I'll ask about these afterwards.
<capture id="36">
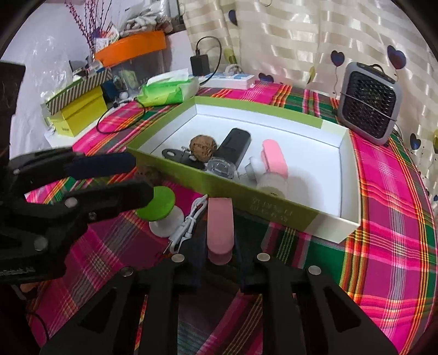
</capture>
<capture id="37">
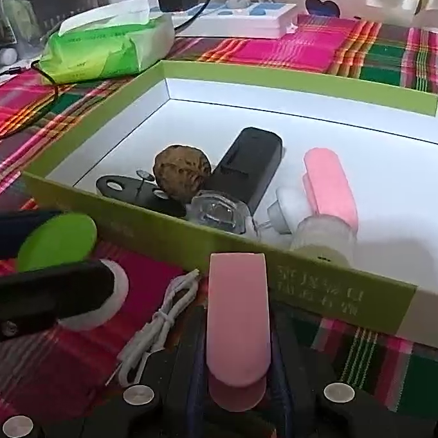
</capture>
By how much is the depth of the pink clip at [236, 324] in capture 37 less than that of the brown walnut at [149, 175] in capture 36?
0.052 m

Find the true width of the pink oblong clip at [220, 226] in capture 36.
0.018 m

